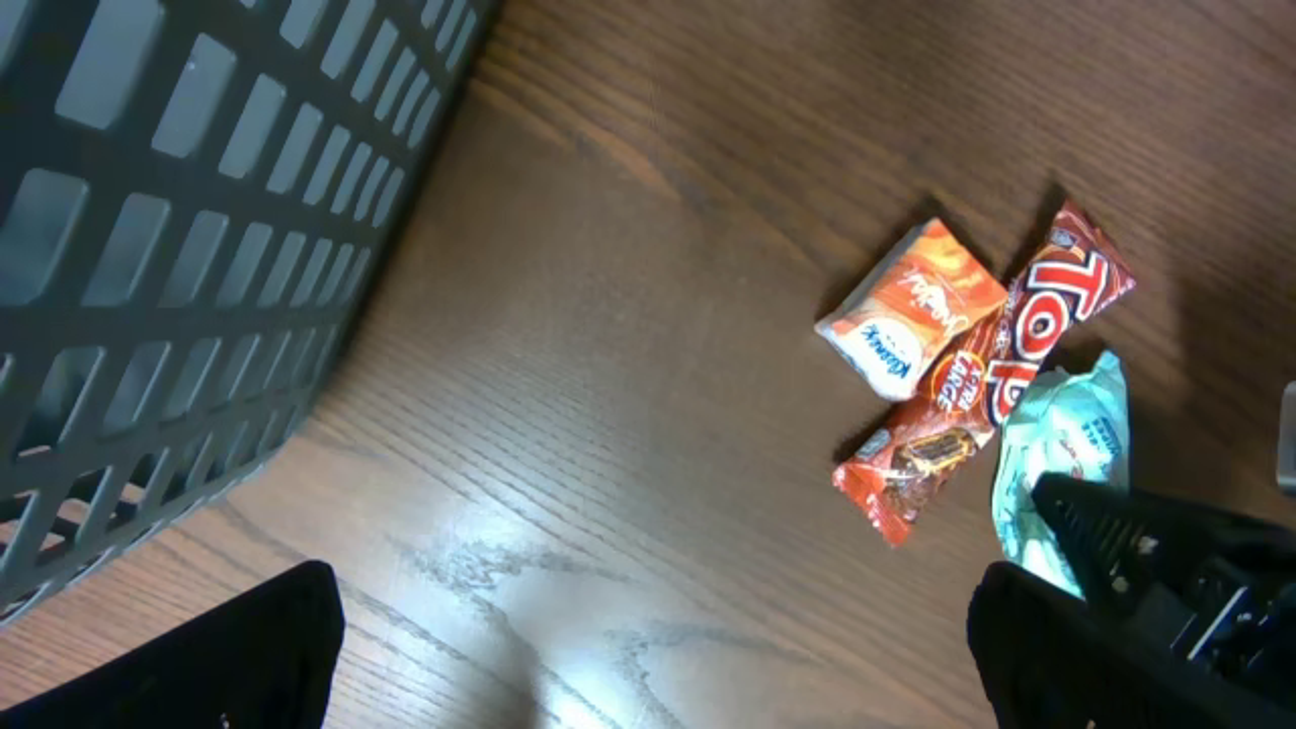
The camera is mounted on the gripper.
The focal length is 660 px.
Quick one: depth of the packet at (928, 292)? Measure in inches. It's about 11.7in away.
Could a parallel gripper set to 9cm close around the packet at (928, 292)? Yes.
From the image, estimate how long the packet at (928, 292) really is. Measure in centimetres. Around 7.3cm long.
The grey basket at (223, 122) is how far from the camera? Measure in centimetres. 15.1cm.
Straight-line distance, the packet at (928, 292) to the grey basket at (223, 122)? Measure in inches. Somewhere around 10.6in.
